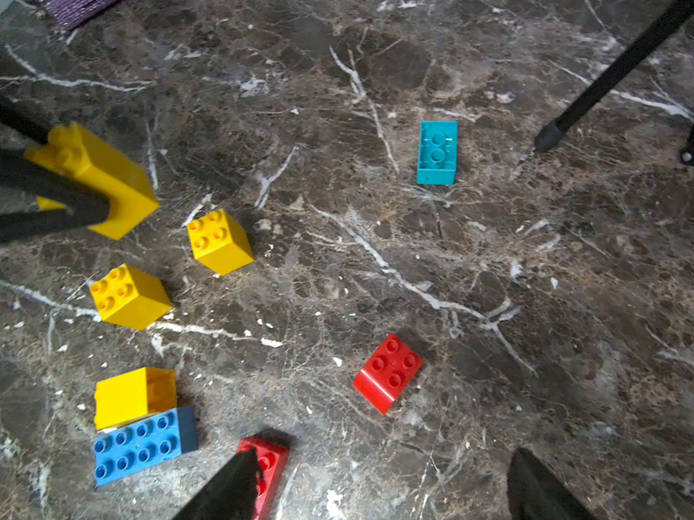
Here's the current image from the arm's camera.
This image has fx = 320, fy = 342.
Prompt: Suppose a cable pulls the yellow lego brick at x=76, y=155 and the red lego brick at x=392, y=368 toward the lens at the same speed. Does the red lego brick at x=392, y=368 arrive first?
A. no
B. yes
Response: A

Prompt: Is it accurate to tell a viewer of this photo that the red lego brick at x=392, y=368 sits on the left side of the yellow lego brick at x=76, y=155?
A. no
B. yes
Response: A

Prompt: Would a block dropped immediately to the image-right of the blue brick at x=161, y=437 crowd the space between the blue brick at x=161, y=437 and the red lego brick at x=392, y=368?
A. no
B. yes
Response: B

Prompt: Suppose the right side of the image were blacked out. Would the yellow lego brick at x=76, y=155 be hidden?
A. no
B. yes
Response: A

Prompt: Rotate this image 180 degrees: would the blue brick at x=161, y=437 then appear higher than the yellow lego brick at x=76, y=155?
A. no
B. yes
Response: B

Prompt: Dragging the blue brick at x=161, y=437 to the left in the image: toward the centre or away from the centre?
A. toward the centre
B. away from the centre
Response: B

